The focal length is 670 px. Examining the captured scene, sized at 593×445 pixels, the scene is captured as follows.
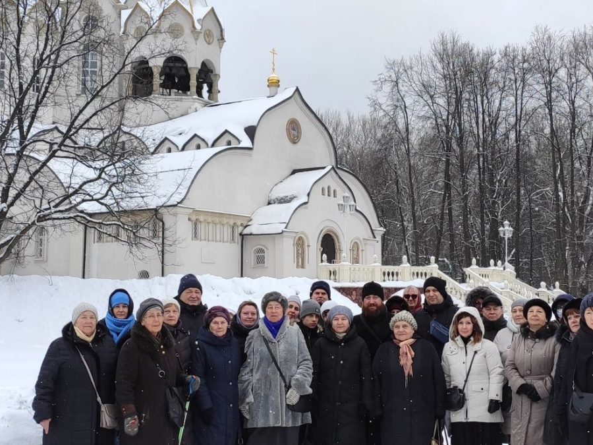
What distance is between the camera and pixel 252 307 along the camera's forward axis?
20.3 ft

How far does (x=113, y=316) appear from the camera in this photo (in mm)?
5921

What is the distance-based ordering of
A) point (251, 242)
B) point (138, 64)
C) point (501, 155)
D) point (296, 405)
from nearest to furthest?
point (296, 405) < point (251, 242) < point (138, 64) < point (501, 155)

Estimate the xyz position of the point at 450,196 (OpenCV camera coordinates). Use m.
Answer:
(8.26, -1.42, 36.02)

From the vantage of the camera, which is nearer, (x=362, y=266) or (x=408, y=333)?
(x=408, y=333)

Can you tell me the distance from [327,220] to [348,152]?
2222cm

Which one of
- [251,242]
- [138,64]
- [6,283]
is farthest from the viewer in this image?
[138,64]

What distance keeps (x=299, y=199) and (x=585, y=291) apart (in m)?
16.2

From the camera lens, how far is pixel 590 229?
35829 mm

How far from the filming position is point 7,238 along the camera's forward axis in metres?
16.4

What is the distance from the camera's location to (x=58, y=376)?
5.25m

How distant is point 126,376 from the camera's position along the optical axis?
5.15 meters

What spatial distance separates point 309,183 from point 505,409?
19.8 m

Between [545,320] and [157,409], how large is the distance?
11.3 feet

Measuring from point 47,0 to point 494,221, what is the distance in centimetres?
2646

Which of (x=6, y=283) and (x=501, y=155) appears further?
(x=501, y=155)

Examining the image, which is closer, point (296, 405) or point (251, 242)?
point (296, 405)

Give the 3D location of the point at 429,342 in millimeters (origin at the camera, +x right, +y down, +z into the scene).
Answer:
(1155, 1044, 5832)

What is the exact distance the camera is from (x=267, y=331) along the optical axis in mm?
5876

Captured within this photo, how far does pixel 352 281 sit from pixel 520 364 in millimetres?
18721

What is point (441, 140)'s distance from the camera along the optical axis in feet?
121

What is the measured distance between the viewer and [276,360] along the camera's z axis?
5.85 m

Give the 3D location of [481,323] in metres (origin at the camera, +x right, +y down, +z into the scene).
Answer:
(1.63, 0.89, 5.90)
